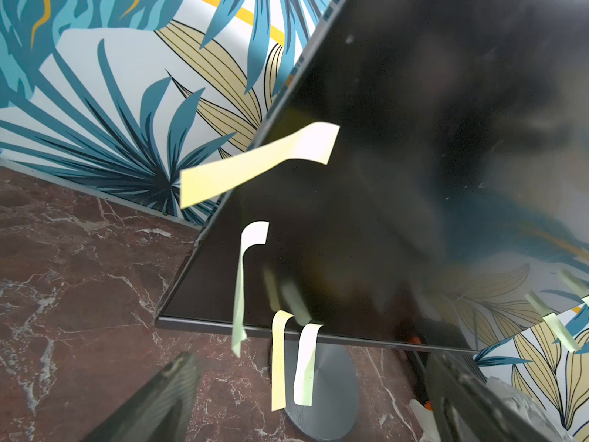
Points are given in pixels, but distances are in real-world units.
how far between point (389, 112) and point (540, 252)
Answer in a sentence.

The estimated distance from point (540, 252) to point (389, 112) is 26.0 cm.

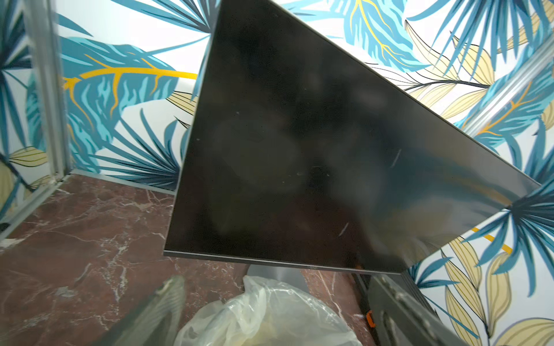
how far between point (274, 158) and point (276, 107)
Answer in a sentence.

The estimated distance from point (276, 107) to point (274, 158) is 6.0 cm.

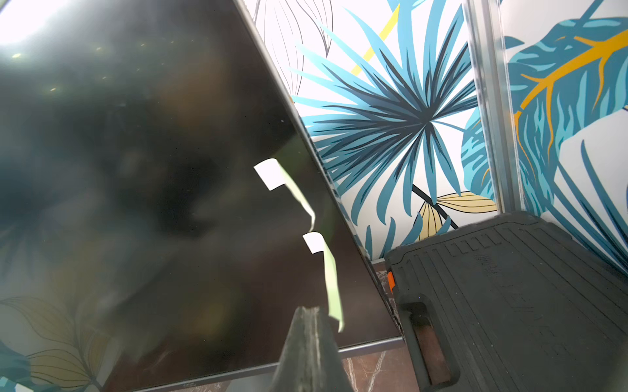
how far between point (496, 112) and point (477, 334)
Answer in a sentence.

The estimated distance from point (477, 334) to point (496, 112) is 34.9 cm.

